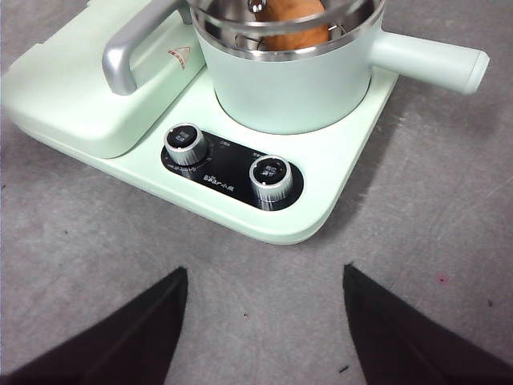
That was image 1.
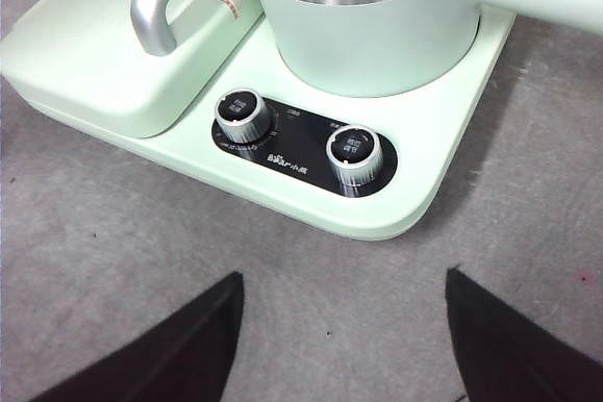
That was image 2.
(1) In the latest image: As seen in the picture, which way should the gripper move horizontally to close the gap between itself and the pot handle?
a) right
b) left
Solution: a
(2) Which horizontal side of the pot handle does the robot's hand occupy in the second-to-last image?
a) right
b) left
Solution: b
